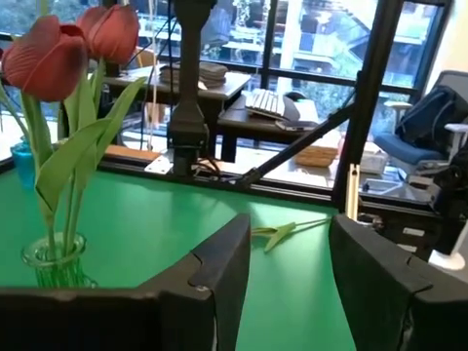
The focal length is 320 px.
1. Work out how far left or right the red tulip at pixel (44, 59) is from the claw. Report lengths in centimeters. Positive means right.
-12.5
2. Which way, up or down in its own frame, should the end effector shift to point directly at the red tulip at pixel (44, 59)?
up
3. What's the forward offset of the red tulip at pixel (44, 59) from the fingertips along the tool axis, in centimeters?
8.2
